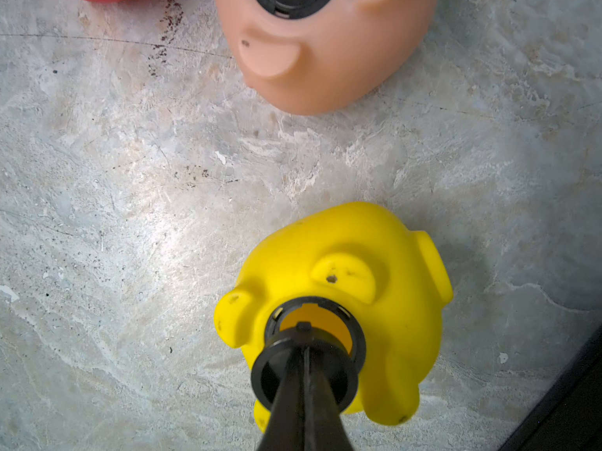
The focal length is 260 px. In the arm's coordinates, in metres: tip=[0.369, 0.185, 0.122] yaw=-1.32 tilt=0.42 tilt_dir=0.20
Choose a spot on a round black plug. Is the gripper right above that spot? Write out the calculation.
Round black plug: at (271, 372)
Where the gripper would land: (297, 272)
Gap right in the picture ≈ -0.011 m
Gap up in the picture ≈ -0.001 m
Picture right, in the arm's axes = (cos(yaw), sin(yaw)) = (cos(-1.32), sin(-1.32)) = (0.248, -0.969)
Picture up, in the arm's axes = (-sin(yaw), cos(yaw)) = (0.969, 0.248)
Move = gap right × picture right + gap up × picture up = -0.011 × (0.248, -0.969) + (-0.001) × (0.969, 0.248) = (-0.004, 0.010) m
Goal = tip + move = (0.369, 0.185) + (-0.004, 0.010) = (0.365, 0.195) m
Length of the move = √((-0.004)² + 0.010²) = 0.011 m
Lined up (within 0.02 m)? 0.011 < 0.02, so yes
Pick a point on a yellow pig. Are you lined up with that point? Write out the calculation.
Yellow pig: at (396, 307)
Where the gripper would land: (297, 272)
Gap right in the picture ≈ 0.044 m
Gap up in the picture ≈ 0.010 m (as if seen from straight overhead; perspective puts the point's pixel below the landing spot)
Picture right, in the arm's axes = (cos(yaw), sin(yaw)) = (cos(-1.32), sin(-1.32)) = (0.248, -0.969)
Picture up, in the arm's axes = (-sin(yaw), cos(yaw)) = (0.969, 0.248)
Move = gap right × picture right + gap up × picture up = 0.044 × (0.248, -0.969) + 0.010 × (0.969, 0.248) = (0.021, -0.040) m
Goal = tip + move = (0.369, 0.185) + (0.021, -0.040) = (0.390, 0.145) m
Length of the move = √(0.021² + (-0.040)²) = 0.045 m
Lined up (within 0.02 m)? 0.045 ≥ 0.02, so no
